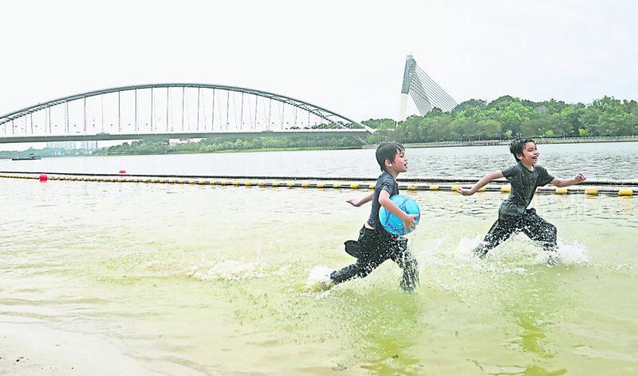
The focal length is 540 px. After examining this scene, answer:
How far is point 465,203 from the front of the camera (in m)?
15.1

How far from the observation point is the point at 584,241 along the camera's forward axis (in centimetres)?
892

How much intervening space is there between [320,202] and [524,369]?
12.9 m

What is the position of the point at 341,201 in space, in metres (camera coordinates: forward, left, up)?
(16.95, -0.71, -0.43)

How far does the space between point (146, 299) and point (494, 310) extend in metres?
3.83

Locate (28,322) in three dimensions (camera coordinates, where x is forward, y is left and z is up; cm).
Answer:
(543, 292, -135)

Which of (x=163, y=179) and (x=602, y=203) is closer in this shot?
(x=602, y=203)

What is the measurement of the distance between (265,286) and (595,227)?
6.94 metres

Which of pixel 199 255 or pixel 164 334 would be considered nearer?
pixel 164 334

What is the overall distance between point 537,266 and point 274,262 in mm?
3650

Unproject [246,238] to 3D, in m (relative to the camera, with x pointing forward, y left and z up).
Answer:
(10.36, 1.40, -0.96)

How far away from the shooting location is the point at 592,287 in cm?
611

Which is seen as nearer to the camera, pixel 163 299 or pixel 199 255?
pixel 163 299

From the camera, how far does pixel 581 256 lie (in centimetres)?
741

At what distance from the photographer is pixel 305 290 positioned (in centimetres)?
629

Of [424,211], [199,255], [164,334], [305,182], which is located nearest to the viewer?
[164,334]

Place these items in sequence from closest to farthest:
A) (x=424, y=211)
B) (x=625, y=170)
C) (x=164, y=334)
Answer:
(x=164, y=334), (x=424, y=211), (x=625, y=170)

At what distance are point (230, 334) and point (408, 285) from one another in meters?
2.05

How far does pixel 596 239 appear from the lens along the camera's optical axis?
29.6 ft

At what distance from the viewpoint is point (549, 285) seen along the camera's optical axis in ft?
20.5

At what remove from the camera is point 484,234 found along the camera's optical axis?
10.2m

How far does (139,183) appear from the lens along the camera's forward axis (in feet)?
98.7

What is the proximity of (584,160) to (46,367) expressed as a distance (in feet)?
151
